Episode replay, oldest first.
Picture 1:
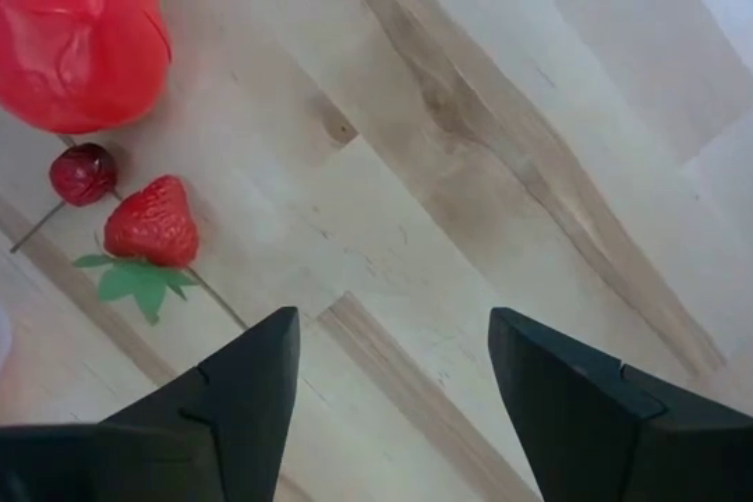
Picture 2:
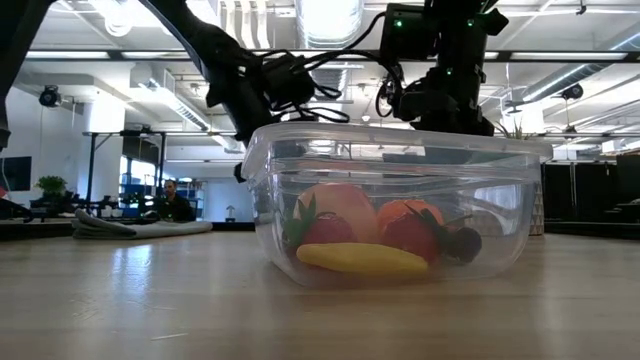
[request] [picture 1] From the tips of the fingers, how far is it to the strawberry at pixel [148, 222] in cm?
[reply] 9.8
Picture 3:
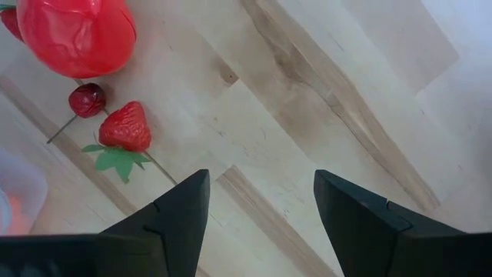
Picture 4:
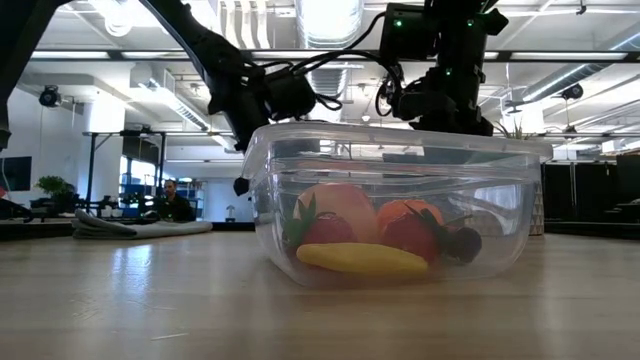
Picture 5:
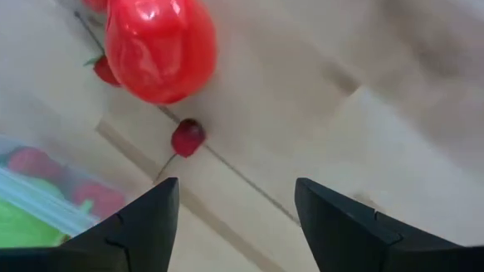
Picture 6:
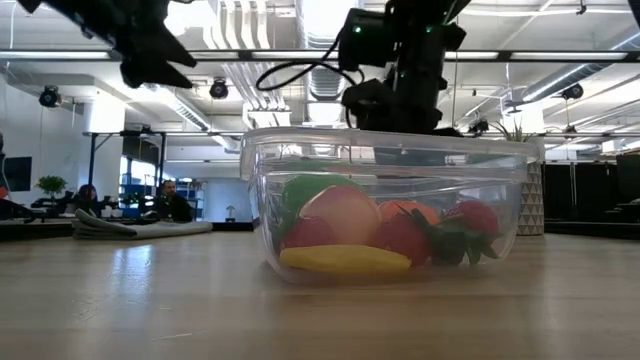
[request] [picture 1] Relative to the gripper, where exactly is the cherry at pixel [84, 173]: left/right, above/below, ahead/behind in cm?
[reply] left by 11.0, up by 2.5 and forward by 6.3
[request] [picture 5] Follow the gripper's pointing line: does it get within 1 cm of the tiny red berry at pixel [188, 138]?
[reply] nope
